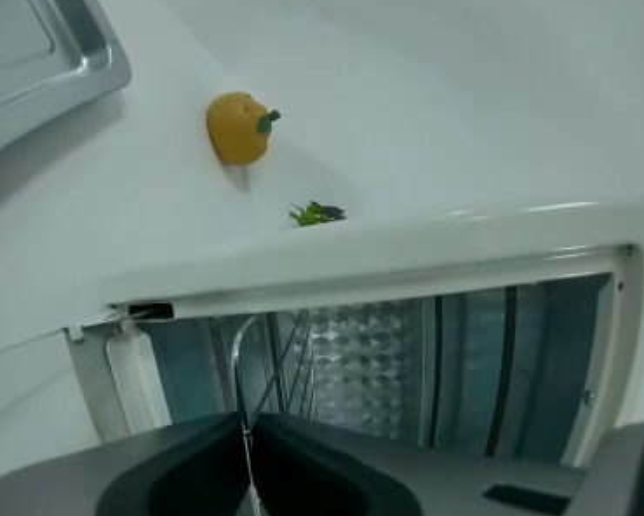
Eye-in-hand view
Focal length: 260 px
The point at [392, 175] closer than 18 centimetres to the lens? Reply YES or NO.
NO

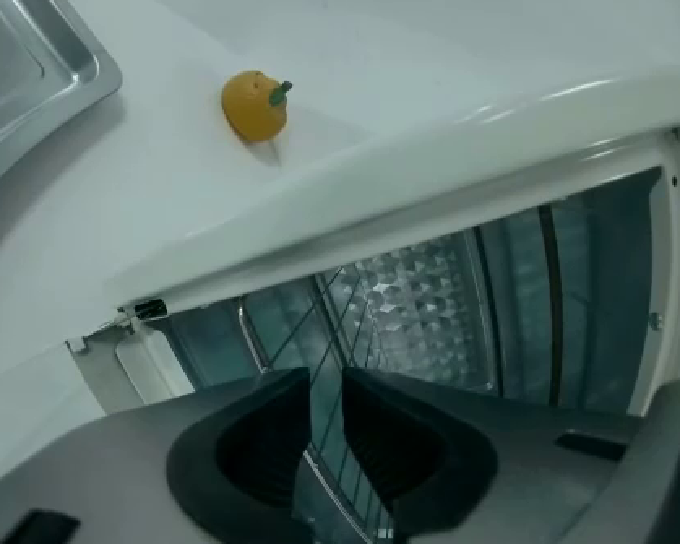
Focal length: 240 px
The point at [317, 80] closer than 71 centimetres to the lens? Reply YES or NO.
YES

